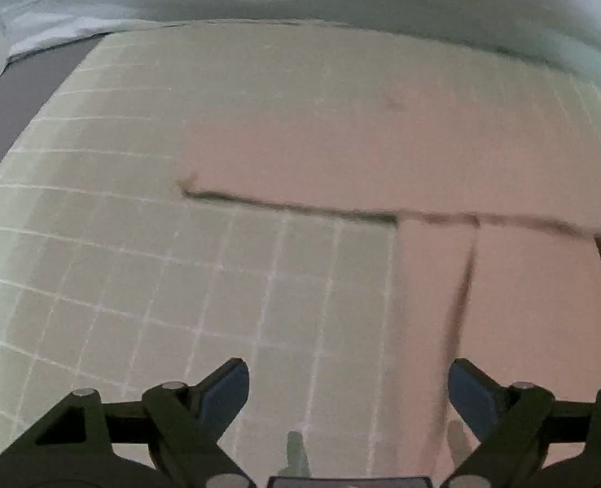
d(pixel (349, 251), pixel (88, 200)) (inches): 9
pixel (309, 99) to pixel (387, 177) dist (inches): 5
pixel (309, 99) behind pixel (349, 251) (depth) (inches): 4
